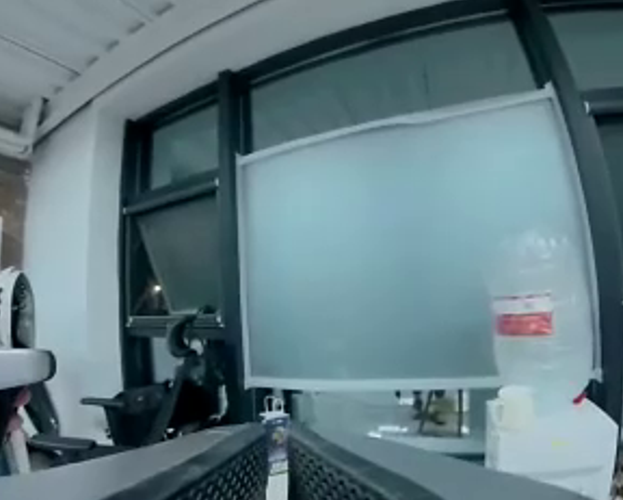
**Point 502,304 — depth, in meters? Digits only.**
0.791

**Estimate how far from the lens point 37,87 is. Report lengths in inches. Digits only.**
75.1

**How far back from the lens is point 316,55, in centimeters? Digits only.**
170.1

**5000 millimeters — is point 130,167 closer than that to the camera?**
Yes.

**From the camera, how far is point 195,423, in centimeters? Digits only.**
176.5

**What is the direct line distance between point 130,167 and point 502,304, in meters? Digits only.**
2.384

